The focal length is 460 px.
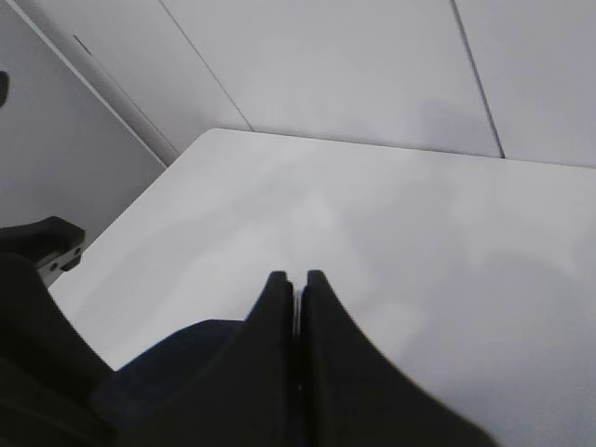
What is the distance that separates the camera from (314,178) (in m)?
0.524

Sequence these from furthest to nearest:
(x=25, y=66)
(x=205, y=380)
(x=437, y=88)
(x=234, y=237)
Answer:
(x=25, y=66)
(x=234, y=237)
(x=437, y=88)
(x=205, y=380)

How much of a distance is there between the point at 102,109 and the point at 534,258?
91.6 cm

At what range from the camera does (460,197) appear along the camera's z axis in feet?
1.270

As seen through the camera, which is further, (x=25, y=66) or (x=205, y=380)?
(x=25, y=66)

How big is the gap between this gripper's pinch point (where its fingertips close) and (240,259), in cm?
37.9

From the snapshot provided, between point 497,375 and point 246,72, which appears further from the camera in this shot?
point 246,72

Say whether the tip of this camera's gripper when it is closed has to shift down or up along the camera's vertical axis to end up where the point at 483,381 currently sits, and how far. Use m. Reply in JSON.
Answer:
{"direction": "down", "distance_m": 0.081}

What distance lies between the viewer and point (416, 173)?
0.437 meters

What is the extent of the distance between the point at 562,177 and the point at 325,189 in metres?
0.228

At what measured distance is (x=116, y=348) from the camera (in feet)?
1.615

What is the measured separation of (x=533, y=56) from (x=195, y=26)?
1.254 ft

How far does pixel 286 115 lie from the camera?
0.573 m

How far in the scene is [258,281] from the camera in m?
0.453

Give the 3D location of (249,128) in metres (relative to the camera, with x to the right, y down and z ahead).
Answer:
(-0.078, -0.118, 0.696)

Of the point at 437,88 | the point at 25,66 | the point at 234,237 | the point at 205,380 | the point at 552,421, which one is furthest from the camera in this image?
the point at 25,66

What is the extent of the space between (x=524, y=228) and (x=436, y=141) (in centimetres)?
12.5

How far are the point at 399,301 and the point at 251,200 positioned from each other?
10.46 inches

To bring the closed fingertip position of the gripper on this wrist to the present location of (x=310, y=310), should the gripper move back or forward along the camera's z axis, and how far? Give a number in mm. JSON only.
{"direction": "back", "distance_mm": 26}

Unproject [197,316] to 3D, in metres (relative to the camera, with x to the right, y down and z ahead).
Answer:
(-0.104, 0.111, 0.465)

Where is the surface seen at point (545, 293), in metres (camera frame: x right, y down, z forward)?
(0.157, 0.056, 0.295)

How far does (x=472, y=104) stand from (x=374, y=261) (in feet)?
0.487

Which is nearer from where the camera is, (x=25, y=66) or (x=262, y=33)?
(x=262, y=33)

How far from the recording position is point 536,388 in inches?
10.27

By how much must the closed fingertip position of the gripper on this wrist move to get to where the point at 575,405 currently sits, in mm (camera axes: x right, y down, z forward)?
(148, 81, 124)

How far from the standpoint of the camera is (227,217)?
1.862 ft

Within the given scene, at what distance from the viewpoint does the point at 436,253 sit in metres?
0.361
